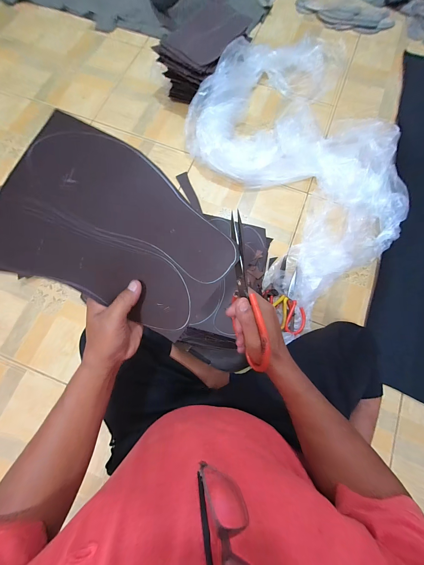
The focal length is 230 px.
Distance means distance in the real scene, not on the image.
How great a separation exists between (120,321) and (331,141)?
93.6 centimetres

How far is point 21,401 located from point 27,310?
0.787ft

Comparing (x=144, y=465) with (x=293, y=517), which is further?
(x=144, y=465)

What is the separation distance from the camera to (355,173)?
0.72m

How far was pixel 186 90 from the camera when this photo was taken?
31.40 inches

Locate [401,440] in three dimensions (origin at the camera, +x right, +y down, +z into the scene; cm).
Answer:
(46.9, 39.1, 57.6)

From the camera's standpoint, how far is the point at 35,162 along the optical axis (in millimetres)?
219

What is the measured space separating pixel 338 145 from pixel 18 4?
139.9cm

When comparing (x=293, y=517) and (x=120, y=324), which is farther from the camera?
(x=120, y=324)

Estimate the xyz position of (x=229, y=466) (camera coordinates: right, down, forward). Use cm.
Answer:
(1.9, 19.9, 25.3)

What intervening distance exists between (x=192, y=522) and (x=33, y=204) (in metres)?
0.32

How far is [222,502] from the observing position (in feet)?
0.65

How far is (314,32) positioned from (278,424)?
1.46 metres

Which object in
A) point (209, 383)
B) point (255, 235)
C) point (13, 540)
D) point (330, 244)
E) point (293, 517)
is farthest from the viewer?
point (330, 244)

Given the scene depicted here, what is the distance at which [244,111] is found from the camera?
2.768 ft

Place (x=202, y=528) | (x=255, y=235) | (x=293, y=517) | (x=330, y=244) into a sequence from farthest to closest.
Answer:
(x=330, y=244) > (x=255, y=235) > (x=293, y=517) > (x=202, y=528)

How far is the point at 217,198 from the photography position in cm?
77.0

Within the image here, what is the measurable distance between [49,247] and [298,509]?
35.1 cm

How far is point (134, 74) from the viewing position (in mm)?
887

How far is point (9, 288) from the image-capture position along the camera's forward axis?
26.49 inches

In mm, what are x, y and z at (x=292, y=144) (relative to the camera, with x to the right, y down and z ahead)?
(257, -439, 743)

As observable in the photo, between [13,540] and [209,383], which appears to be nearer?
[13,540]

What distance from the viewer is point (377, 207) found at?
2.330ft
